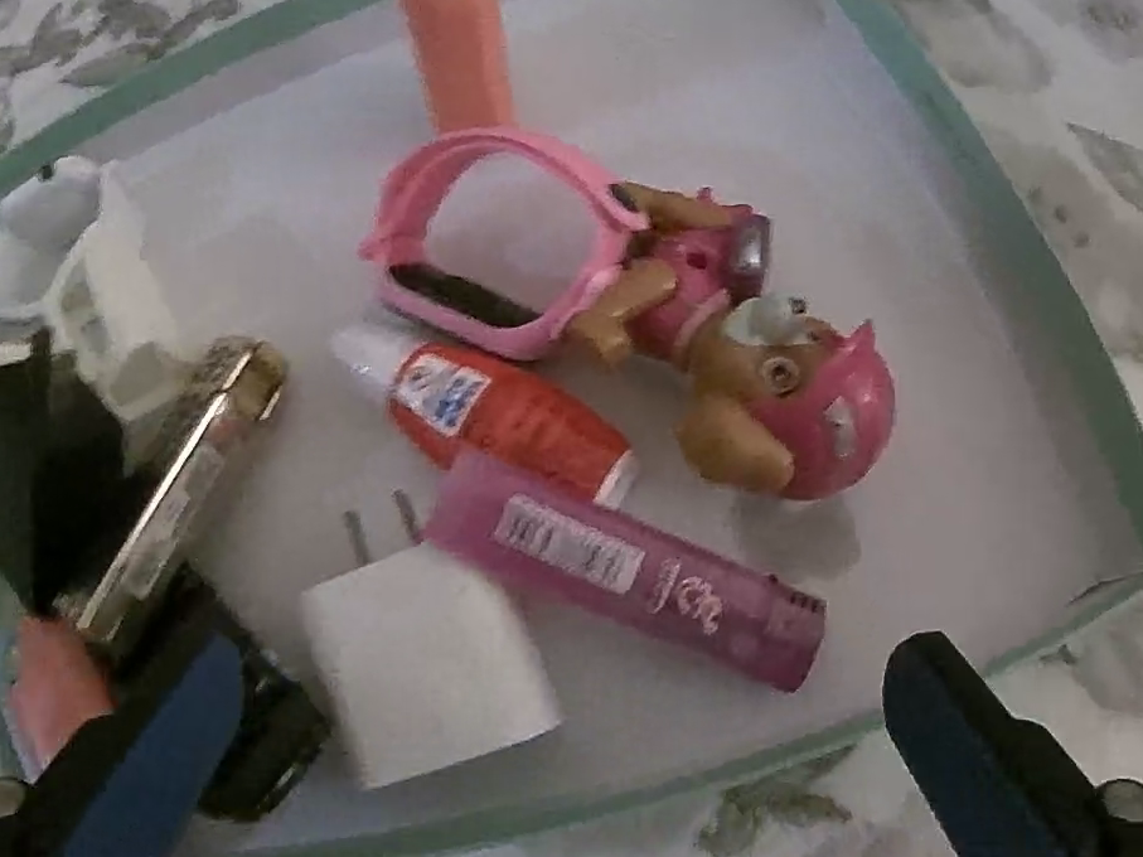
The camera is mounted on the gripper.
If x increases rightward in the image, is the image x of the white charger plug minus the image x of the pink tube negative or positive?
Negative.
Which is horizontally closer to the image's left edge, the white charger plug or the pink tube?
The white charger plug.
